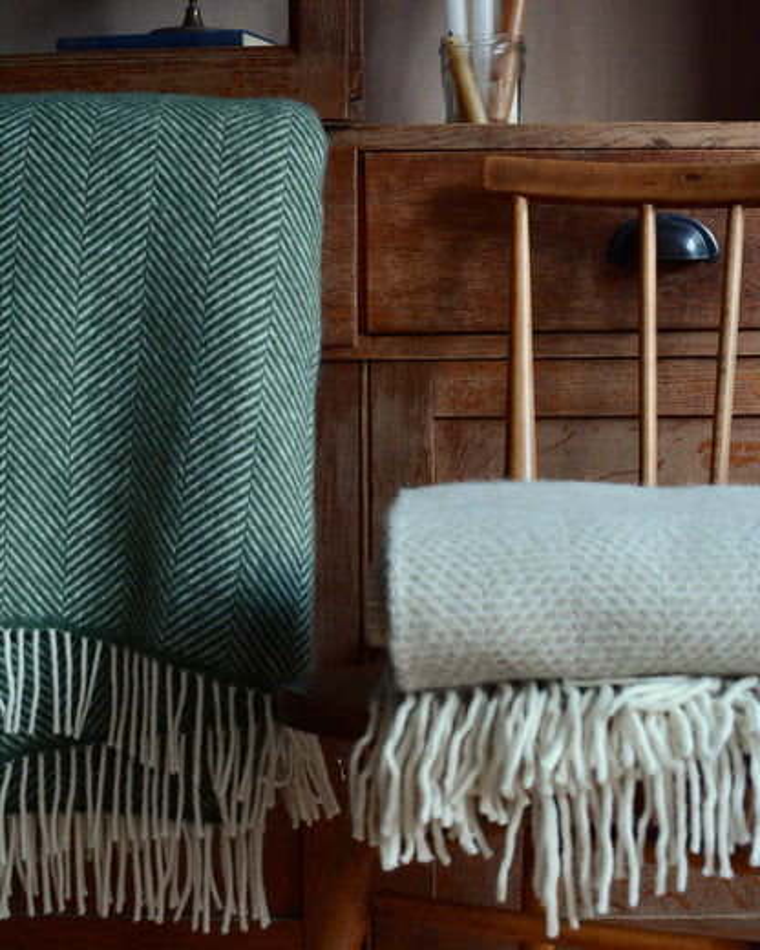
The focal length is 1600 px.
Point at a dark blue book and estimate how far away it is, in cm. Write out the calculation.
Location: (163, 41)
Edges: (57, 44), (271, 41)
Size in the image = sqrt((271 - 57)^2 + (44 - 41)^2) = 214 px
Physical size: about 20.3 cm
Distance from the camera = focal length * physical size / size in the image = 1600 * 20.3 / 214 = 151.8 cm
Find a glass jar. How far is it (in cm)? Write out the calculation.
Location: (483, 77)
Edges: (481, 37), (483, 121)
Size in the image = sqrt((483 - 481)^2 + (121 - 37)^2) = 84 px
Physical size: about 8.0 cm
Distance from the camera = focal length * physical size / size in the image = 1600 * 8.0 / 84 = 152.4 cm
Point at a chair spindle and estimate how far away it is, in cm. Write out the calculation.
Location: (523, 353)
Edges: (519, 196), (527, 481)
Size in the image = sqrt((527 - 519)^2 + (481 - 196)^2) = 285 px
Physical size: about 24.9 cm
Distance from the camera = focal length * physical size / size in the image = 1600 * 24.9 / 285 = 139.8 cm
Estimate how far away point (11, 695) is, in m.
1.227
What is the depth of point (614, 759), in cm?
102.3
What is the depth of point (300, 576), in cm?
125.3
